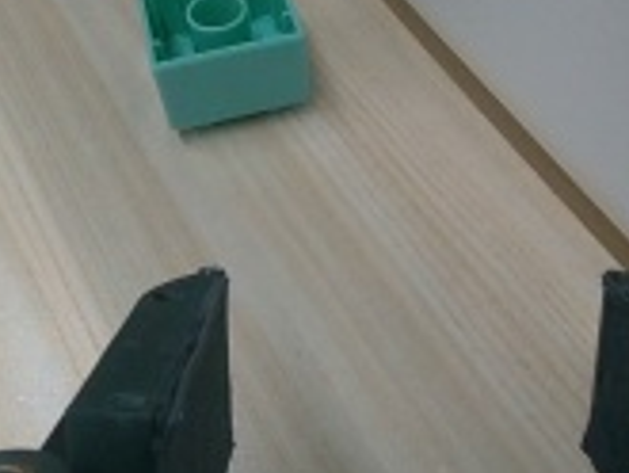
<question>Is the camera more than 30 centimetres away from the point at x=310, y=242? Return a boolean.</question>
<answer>false</answer>
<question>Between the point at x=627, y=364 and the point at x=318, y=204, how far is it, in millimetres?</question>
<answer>roughly 94 millimetres</answer>
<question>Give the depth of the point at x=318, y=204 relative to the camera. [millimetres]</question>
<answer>roughly 174 millimetres</answer>
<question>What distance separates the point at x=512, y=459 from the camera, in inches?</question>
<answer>roughly 5 inches</answer>
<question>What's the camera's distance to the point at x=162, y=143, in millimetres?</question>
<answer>roughly 188 millimetres</answer>
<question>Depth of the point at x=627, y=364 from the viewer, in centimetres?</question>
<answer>roughly 9 centimetres</answer>
